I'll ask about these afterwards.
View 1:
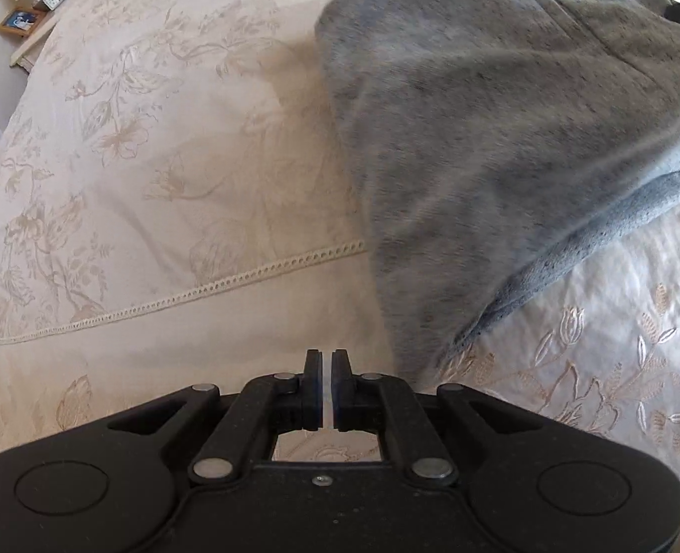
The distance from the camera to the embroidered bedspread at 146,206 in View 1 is 27 cm.
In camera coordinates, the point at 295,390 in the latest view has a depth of 11 cm.
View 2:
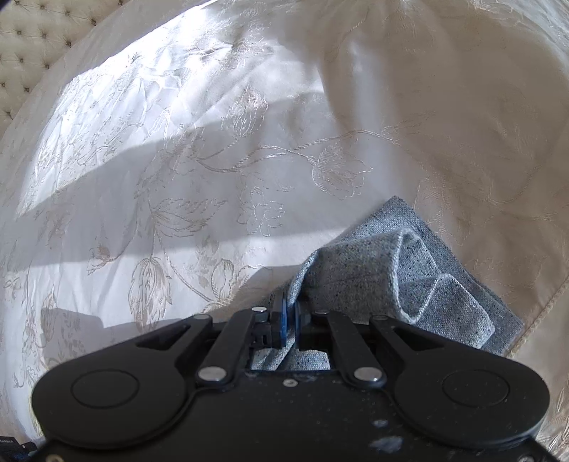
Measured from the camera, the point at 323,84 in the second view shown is 22 cm away.
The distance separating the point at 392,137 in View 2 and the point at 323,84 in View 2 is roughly 9 cm.
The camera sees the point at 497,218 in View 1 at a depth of 15 cm.
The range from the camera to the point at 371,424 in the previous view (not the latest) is 10 cm.
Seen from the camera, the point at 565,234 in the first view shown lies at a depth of 15 cm.
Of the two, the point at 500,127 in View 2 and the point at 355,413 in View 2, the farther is the point at 500,127 in View 2.
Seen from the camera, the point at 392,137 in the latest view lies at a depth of 19 cm.
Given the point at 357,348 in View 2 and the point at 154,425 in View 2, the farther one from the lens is the point at 357,348 in View 2.
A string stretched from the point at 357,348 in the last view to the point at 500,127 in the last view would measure 20 cm.
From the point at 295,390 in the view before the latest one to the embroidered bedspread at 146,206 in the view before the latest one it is 23 cm.
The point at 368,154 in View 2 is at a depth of 20 cm.
